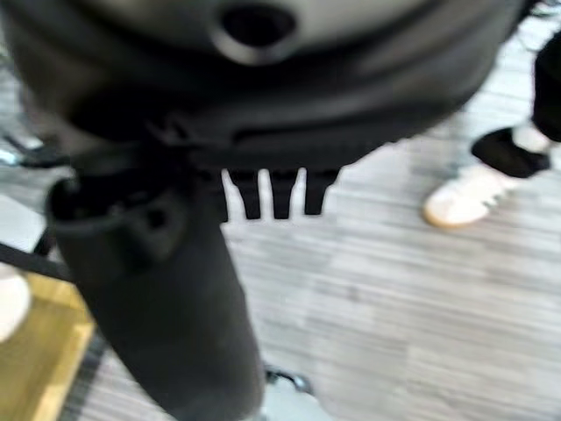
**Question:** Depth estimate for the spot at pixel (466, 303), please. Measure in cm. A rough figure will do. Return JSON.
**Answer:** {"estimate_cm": 55}

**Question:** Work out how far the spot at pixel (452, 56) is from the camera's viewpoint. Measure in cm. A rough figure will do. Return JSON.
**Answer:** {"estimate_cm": 5}

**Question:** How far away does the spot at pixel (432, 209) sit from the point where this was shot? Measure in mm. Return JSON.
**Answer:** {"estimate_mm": 620}

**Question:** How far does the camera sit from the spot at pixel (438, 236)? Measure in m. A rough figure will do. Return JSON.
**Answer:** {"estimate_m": 0.61}

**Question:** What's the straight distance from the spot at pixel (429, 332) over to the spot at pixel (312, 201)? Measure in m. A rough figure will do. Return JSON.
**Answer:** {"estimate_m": 0.55}

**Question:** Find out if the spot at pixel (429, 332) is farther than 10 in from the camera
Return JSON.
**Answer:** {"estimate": true}

